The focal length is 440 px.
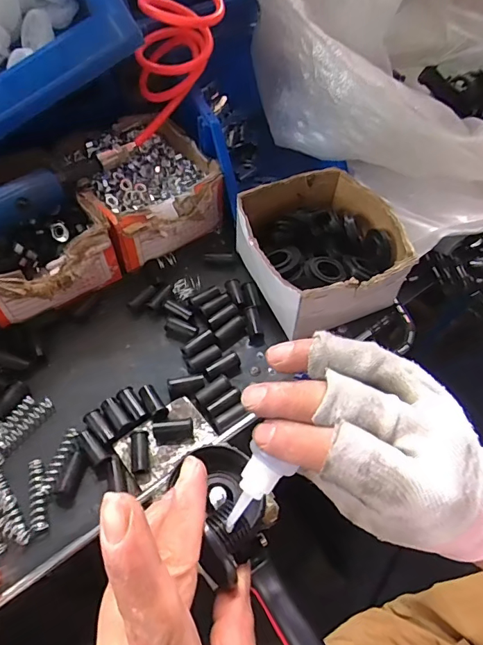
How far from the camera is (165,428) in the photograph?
1.213 feet

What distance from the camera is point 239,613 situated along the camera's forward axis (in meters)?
0.199

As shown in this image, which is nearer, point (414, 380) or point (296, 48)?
point (414, 380)

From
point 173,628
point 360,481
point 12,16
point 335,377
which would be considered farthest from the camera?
point 12,16

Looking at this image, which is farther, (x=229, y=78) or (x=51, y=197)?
(x=229, y=78)

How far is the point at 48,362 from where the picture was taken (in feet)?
1.367

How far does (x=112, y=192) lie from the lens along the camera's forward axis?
0.477m

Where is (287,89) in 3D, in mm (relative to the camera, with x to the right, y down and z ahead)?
(51, -256, 484)

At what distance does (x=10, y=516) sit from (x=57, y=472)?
0.141 feet

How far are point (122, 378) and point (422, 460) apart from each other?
0.291 m

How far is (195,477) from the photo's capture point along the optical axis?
0.206 m

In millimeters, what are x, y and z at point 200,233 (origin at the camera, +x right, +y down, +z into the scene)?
(-46, -101, 499)

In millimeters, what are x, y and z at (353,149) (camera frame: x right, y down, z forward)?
(118, -181, 462)

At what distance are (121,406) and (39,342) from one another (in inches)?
4.32

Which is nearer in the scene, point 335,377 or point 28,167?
point 335,377

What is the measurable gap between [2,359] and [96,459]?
129mm

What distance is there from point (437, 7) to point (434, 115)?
0.219 m

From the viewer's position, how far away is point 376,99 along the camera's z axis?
427 millimetres

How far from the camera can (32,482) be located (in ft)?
1.149

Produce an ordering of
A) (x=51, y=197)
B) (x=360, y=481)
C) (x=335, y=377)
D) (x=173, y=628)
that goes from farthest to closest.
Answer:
(x=51, y=197), (x=335, y=377), (x=360, y=481), (x=173, y=628)

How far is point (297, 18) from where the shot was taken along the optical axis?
0.440m

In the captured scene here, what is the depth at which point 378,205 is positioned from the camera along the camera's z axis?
17.33 inches

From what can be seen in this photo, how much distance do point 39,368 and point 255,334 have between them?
20.5 centimetres
